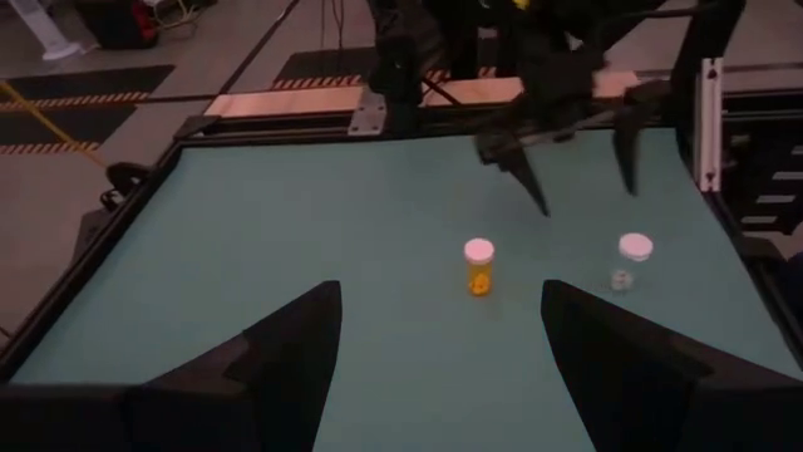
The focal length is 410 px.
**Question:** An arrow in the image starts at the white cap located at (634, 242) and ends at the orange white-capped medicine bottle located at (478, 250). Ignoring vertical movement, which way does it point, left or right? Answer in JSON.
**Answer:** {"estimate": "left"}

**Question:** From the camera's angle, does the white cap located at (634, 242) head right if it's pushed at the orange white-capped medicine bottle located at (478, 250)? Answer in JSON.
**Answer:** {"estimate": "no"}

